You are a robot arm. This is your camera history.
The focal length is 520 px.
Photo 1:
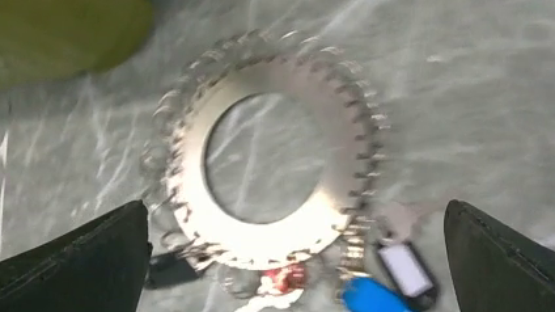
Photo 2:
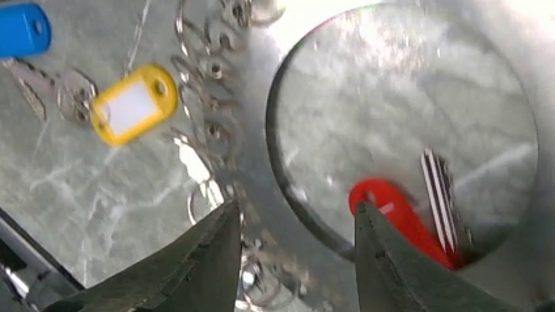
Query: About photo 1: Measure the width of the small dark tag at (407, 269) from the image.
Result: 2 cm.
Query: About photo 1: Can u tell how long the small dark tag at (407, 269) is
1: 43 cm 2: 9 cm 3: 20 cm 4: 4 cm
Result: 4
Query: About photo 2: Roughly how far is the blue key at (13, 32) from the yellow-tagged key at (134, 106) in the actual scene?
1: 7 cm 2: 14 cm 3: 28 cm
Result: 1
